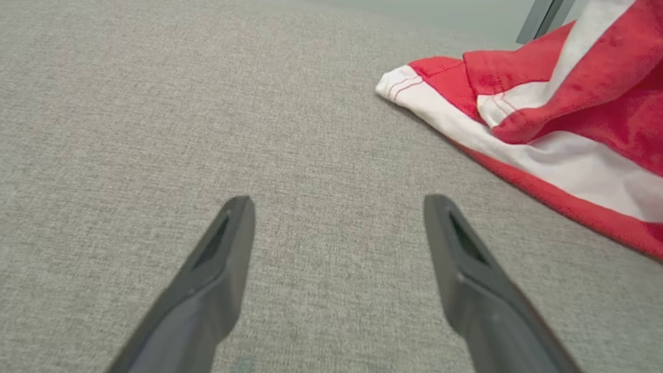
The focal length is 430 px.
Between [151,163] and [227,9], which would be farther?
[227,9]

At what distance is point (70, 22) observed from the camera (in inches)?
11.19

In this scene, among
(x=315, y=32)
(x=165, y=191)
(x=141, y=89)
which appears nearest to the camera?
(x=165, y=191)

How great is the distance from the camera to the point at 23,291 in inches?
5.96

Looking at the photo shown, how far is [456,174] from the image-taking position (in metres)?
0.22

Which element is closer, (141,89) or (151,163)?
(151,163)

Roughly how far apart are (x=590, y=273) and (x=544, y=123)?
7.3cm

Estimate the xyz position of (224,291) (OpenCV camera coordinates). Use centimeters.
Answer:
(-2.0, 1.9, 8.1)

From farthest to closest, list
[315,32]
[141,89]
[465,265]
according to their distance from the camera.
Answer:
[315,32] → [141,89] → [465,265]

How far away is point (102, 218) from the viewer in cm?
17.4

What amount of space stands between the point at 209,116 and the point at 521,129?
16.3 centimetres

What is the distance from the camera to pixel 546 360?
0.209 ft

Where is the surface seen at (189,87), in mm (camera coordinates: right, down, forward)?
(-82, -57, 243)

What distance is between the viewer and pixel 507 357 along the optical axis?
6.6cm

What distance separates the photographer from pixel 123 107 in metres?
0.22

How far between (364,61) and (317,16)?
0.276ft

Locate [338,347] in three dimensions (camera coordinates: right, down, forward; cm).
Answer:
(0.2, 5.6, 15.5)

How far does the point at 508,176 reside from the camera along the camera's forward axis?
0.22 metres

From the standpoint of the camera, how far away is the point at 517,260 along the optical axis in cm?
19.0

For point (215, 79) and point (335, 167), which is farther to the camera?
point (215, 79)

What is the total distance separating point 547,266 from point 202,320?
166 millimetres

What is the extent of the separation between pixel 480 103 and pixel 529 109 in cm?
3.1

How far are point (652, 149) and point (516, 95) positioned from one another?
0.07 meters
